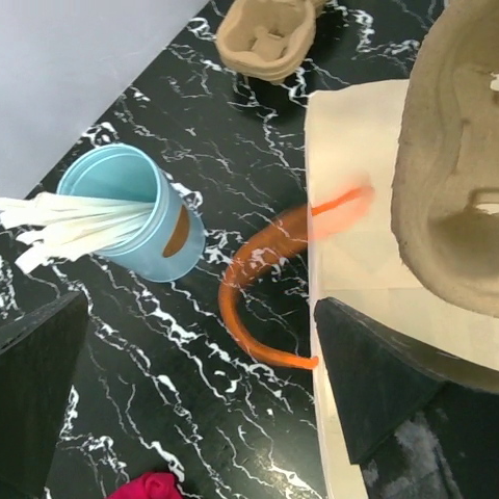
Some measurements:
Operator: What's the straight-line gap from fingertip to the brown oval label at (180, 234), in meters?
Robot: It measures 0.27 m.
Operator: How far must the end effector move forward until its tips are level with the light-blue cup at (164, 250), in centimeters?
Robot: Roughly 19 cm ahead of the tips.
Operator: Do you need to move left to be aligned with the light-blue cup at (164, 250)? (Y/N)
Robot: Y
